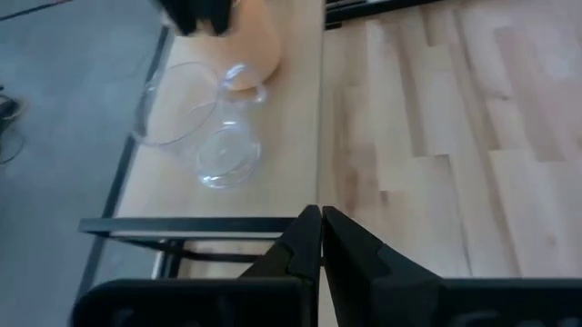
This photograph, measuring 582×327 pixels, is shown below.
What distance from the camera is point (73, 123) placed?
6.591 feet

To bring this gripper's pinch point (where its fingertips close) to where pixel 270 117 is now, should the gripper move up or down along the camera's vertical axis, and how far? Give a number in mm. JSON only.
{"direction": "up", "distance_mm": 66}

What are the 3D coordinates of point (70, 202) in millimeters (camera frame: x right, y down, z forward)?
(-1309, 208, 1712)

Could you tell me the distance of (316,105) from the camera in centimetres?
27.4

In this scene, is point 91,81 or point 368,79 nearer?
point 368,79

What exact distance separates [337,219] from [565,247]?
33.6 centimetres

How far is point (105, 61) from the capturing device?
221.0 centimetres

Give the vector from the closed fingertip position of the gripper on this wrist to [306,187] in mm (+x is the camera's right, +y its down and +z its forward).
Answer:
(0, -2, 132)

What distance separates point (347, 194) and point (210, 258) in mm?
203

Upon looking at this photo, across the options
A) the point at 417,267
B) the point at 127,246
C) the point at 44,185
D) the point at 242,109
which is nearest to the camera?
the point at 417,267

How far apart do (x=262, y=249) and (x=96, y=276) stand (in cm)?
147.9

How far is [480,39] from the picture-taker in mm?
423

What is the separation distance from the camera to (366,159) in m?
0.396

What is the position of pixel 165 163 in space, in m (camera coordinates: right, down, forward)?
(-0.129, -0.003, 0.295)

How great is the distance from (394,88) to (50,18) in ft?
11.869

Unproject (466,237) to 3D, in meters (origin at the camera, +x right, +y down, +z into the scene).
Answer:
(0.191, 0.078, 0.323)

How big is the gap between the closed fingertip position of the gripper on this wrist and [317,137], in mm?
157

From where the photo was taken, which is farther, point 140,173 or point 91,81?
point 91,81

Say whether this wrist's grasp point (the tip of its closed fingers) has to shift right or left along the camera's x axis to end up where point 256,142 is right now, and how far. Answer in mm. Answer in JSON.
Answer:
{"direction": "left", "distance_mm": 44}

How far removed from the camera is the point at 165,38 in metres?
2.116

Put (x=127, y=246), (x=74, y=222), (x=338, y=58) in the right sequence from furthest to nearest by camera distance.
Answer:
1. (x=74, y=222)
2. (x=127, y=246)
3. (x=338, y=58)

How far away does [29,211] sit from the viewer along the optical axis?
1774 mm

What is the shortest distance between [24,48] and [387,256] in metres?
3.712

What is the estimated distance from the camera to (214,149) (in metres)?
0.286

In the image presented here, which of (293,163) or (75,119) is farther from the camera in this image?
(75,119)

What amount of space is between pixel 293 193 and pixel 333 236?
0.161 metres

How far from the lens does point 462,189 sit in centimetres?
34.5
